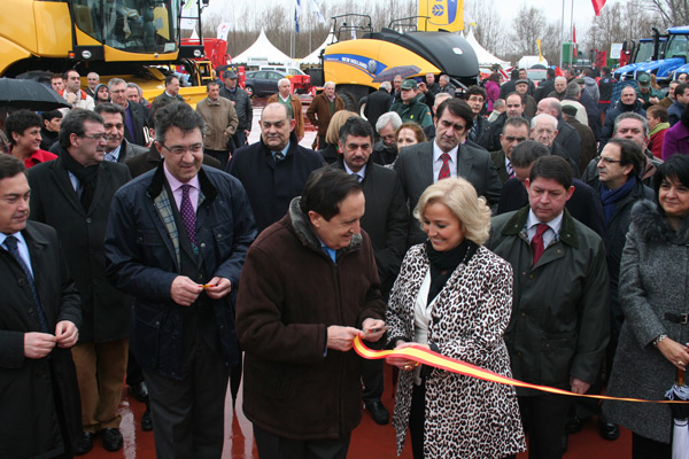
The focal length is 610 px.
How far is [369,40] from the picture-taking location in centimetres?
1828

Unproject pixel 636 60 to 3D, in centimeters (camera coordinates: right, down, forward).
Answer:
(1228, -712, 2572)

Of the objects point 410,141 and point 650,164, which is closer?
point 650,164

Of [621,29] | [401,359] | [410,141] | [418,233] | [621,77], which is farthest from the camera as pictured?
[621,29]

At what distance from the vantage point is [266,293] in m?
2.68

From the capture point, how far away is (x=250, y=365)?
2871 millimetres

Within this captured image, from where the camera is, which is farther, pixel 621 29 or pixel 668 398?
pixel 621 29

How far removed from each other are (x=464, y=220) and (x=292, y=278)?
85 cm

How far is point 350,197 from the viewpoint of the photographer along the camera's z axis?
2.65m

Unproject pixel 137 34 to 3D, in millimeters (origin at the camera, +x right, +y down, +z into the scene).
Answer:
(-4692, -4406, 13852)

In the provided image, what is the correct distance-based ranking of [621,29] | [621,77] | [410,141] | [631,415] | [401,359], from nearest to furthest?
[401,359]
[631,415]
[410,141]
[621,77]
[621,29]

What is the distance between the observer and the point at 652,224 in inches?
126

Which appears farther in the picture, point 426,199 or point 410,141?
point 410,141

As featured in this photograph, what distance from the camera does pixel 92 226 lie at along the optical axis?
13.0ft

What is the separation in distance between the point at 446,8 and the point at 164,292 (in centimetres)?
2010

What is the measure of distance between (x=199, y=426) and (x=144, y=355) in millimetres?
532

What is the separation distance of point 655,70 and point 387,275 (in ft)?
67.9

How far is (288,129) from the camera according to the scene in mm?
4891

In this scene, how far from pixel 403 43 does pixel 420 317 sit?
16.4 m

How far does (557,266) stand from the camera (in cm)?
332

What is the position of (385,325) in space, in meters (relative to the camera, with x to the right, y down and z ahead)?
(0.19, 0.45, 2.85)

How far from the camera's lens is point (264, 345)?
263 cm

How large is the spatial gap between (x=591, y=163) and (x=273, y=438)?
3.75m
